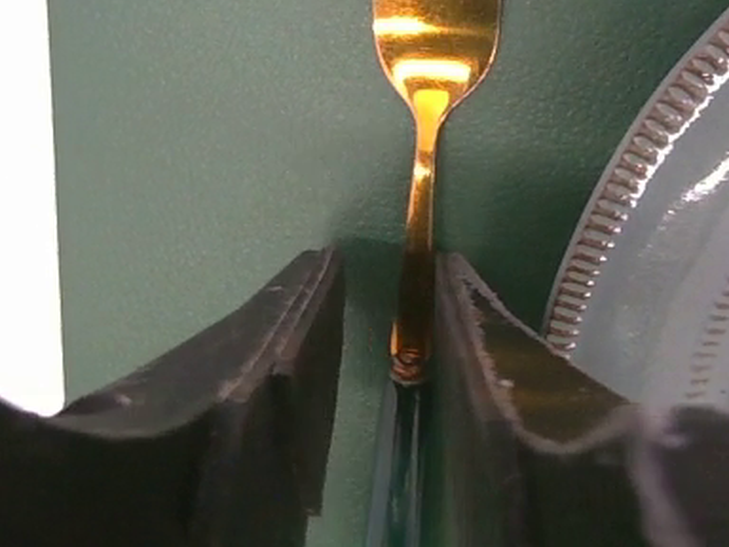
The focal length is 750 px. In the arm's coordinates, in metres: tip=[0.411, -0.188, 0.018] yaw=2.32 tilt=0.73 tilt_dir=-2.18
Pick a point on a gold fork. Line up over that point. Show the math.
Gold fork: at (433, 21)
Going straight down, the gripper lands at: (388, 261)
Offset right in the picture ≈ 0.009 m
Offset up in the picture ≈ 0.046 m
Picture right, in the arm's axes = (cos(yaw), sin(yaw)) = (cos(2.32), sin(2.32)) = (-0.681, 0.732)
Picture up, in the arm's axes = (-sin(yaw), cos(yaw)) = (-0.732, -0.681)
Move = offset right × picture right + offset up × picture up = 0.009 × (-0.681, 0.732) + 0.046 × (-0.732, -0.681) = (-0.040, -0.025) m
New position = tip + move = (0.411, -0.188) + (-0.040, -0.025) = (0.371, -0.213) m
Length of the move = √((-0.040)² + (-0.025)²) = 0.047 m
Lined up before moving (within 0.02 m)? 0.047 ≥ 0.02, so no
